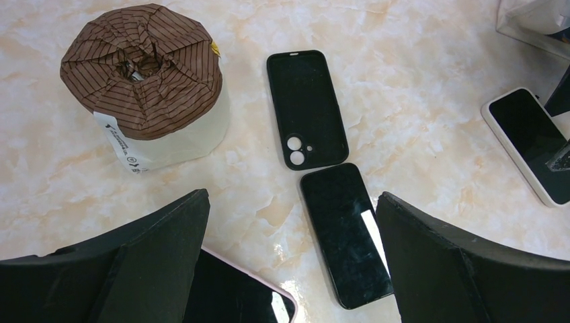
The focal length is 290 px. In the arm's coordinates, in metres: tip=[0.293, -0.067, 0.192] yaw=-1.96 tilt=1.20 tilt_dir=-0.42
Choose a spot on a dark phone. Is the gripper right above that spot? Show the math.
Dark phone: at (230, 299)
Where the gripper would land: (278, 231)
Offset right in the image ~ -0.046 m
Offset up in the image ~ -0.067 m
Image right, in the arm's axes = (cos(yaw), sin(yaw)) = (cos(-1.96), sin(-1.96)) = (-0.379, -0.925)
Image up, in the arm's axes = (-sin(yaw), cos(yaw)) = (0.925, -0.379)
Move = offset right * image right + offset up * image up = -0.046 * (-0.379, -0.925) + (-0.067) * (0.925, -0.379) = (-0.045, 0.068) m
New position = tip + move = (0.293, -0.067) + (-0.045, 0.068) = (0.248, 0.001) m
Distance to move = sqrt((-0.045)**2 + 0.068**2) = 0.082 m
Lined up (within 0.02 m)? 0.082 >= 0.02, so no
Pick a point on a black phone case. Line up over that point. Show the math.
Black phone case: at (309, 121)
Where the gripper would land: (278, 231)
Offset right in the image ~ 0.036 m
Offset up in the image ~ 0.128 m
Image right, in the arm's axes = (cos(yaw), sin(yaw)) = (cos(-1.96), sin(-1.96)) = (-0.379, -0.925)
Image up, in the arm's axes = (-sin(yaw), cos(yaw)) = (0.925, -0.379)
Move = offset right * image right + offset up * image up = 0.036 * (-0.379, -0.925) + 0.128 * (0.925, -0.379) = (0.105, -0.082) m
New position = tip + move = (0.293, -0.067) + (0.105, -0.082) = (0.398, -0.149) m
Distance to move = sqrt(0.105**2 + (-0.082)**2) = 0.133 m
Lined up to begin with (within 0.02 m)? 0.133 >= 0.02, so no
